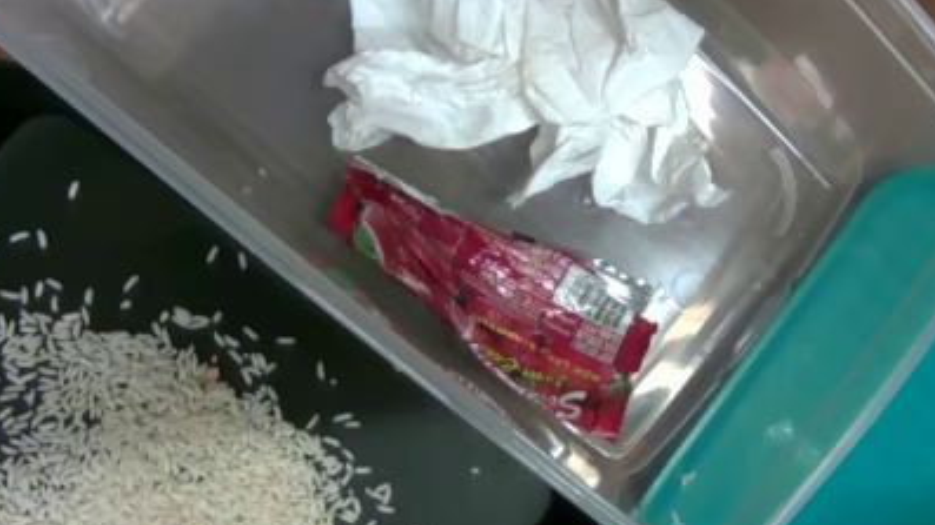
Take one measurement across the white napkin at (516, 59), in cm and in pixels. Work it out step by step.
Real span: about 13.3 cm
Edges: (326, 80), (698, 41)
Span in pixels = sqrt((698 - 326)^2 + (80 - 41)^2) = 374 px
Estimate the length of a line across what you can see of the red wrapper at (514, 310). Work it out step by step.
Real span: about 13.0 cm
Edges: (329, 218), (635, 371)
Span in pixels = sqrt((635 - 329)^2 + (371 - 218)^2) = 342 px
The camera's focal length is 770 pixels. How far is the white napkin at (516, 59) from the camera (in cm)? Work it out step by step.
Distance from the camera = focal length * real span / span in pixels = 770 * 13.3 / 374 = 27.4 cm
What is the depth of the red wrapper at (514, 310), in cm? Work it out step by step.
Distance from the camera = focal length * real span / span in pixels = 770 * 13.0 / 342 = 29.3 cm
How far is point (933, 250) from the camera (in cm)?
28.1
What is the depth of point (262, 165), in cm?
29.0
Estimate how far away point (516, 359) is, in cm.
29.2
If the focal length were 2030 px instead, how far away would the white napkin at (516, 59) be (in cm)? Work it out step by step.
Distance from the camera = focal length * real span / span in pixels = 2030 * 13.3 / 374 = 72.2 cm
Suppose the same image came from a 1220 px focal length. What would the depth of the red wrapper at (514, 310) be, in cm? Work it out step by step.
Distance from the camera = focal length * real span / span in pixels = 1220 * 13.0 / 342 = 46.4 cm
